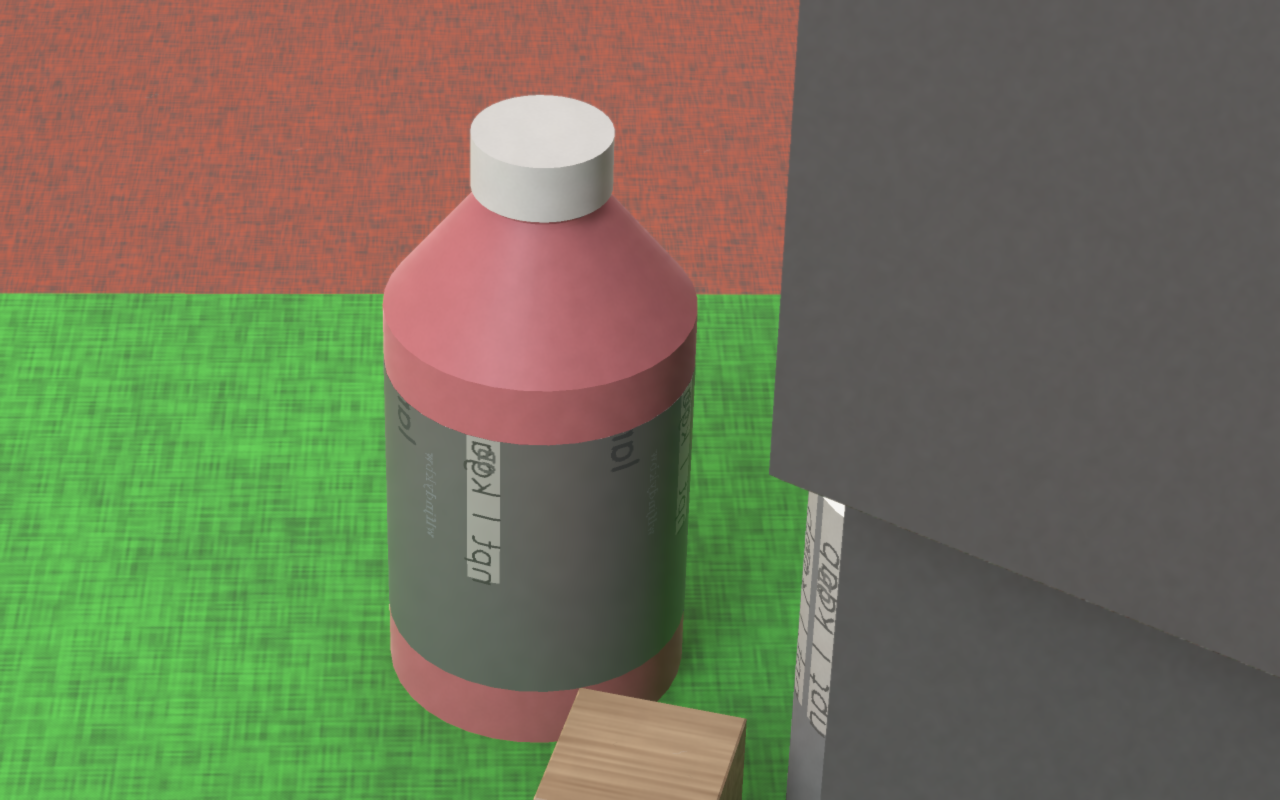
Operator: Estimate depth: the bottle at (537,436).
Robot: Roughly 25.5 in from the viewpoint.
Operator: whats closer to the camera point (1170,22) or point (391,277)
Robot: Point (1170,22), I think.
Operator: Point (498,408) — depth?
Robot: It's about 25.4 in away.
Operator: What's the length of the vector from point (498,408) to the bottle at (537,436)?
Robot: ~0.4 in
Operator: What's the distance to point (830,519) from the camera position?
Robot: The depth is 23.7 in.
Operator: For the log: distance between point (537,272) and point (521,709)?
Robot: Straight line: 4.2 in.
